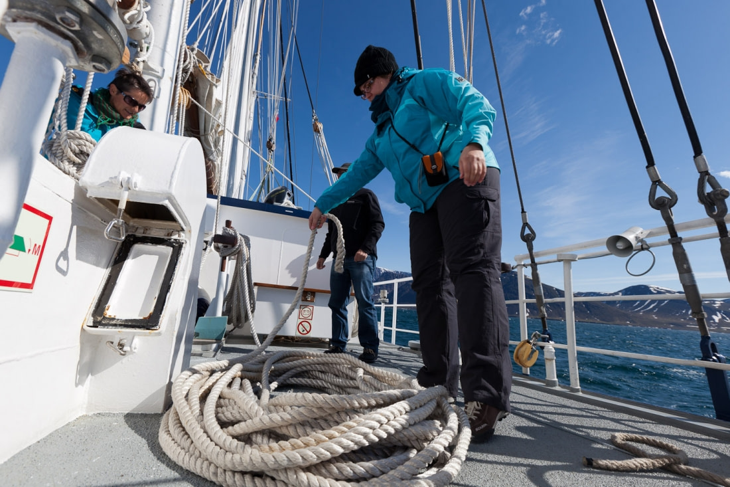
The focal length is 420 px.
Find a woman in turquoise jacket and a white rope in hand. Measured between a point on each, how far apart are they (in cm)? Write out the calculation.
Woman in turquoise jacket: pixel (440, 224), depth ≈ 170.5 cm
White rope in hand: pixel (309, 421), depth ≈ 126.6 cm
Offset across the image ≈ 77.9 cm
Depth offset = 170.5 - 126.6 = 43.9 cm
Straight-line distance = sqrt(offset across the image^2 + depth offset^2) = sqrt(77.9^2 + 43.9^2) = 89.4 cm
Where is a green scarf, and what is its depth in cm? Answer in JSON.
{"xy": [109, 110], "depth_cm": 197.4}
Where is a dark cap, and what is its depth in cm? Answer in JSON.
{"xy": [373, 65], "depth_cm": 197.0}
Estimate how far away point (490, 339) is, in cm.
145.7
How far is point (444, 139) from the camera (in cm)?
172.7
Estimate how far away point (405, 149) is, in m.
1.807
